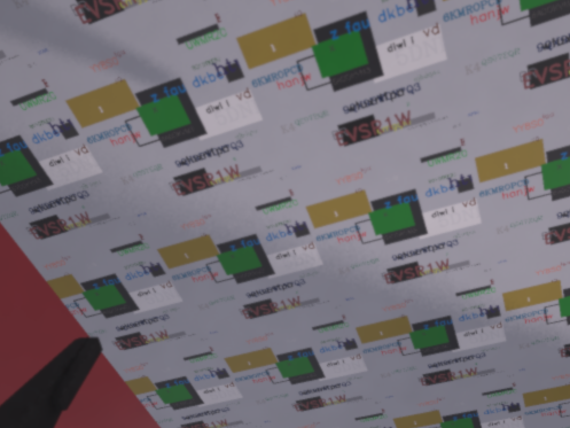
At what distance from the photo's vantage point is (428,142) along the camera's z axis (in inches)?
5.23

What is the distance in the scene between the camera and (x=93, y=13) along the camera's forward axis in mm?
126

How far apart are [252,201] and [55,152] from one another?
0.063m

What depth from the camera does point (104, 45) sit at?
130mm

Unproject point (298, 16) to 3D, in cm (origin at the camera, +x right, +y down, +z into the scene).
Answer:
(0.4, -5.3, 12.0)

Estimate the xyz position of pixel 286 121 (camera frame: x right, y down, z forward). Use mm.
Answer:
(1, -28, 135)

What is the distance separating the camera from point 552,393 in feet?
0.588

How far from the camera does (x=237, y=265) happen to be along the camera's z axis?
164mm

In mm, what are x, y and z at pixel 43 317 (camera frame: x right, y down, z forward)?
(-93, 40, 186)

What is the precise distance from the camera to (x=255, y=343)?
18.2cm

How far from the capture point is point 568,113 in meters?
0.123

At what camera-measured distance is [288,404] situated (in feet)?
0.650

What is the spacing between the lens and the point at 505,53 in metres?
0.118
